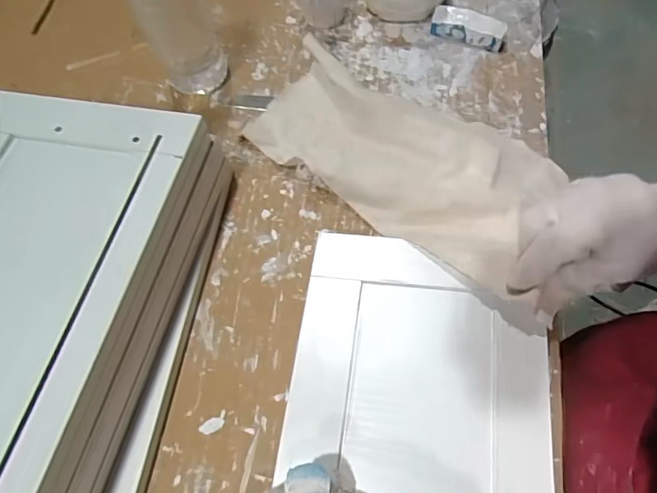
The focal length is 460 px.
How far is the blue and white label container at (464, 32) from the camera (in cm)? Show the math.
Edge pixels: (431, 16), (505, 39)
Real size ≈ 7.9 cm
Apparent size = √((505 - 431)² + (39 - 16)²) = 77 px
Distance from the camera = focal length × real size / apparent size = 460 × 7.9 / 77 = 47.2 cm
